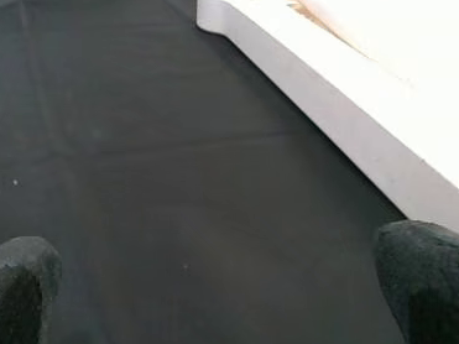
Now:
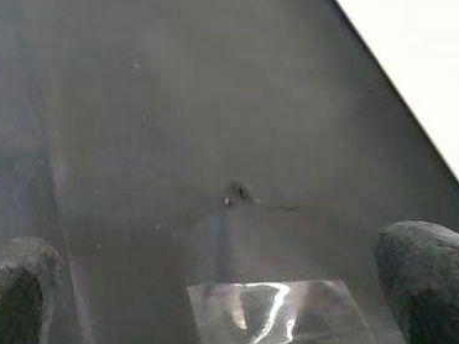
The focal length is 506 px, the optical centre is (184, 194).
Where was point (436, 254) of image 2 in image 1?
on the gripper
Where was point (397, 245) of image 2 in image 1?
on the gripper
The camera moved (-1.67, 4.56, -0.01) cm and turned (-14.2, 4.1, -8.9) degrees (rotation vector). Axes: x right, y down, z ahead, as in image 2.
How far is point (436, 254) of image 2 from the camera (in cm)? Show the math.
In image 1: it moves with the camera, so can't triangulate
Estimated depth ≈ 8.1 cm
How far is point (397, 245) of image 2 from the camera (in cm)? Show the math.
In image 1: it moves with the camera, so can't triangulate
Estimated depth ≈ 9.2 cm
